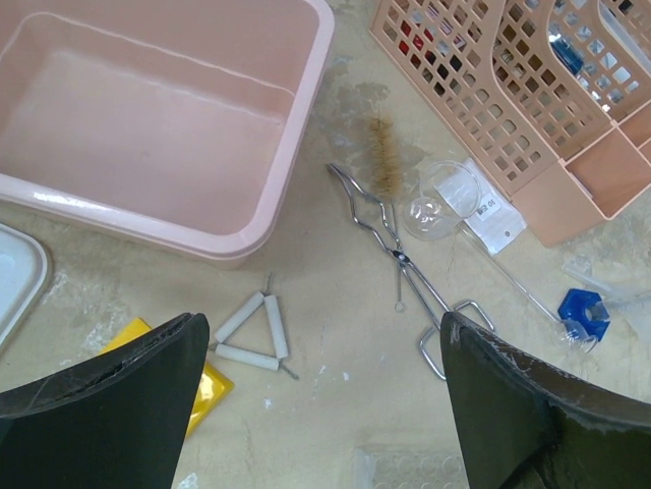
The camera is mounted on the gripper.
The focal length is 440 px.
**Question:** Nudging the brush at (x=385, y=148) sideways with fingers on its left side in the camera's view: away from the gripper or toward the gripper?
**Answer:** Away from the gripper.

**Question:** During a left-to-right gripper sweep in the camera's view, is the brush at (x=385, y=148) reached before or after the gripper's present spot?
**Answer:** After.

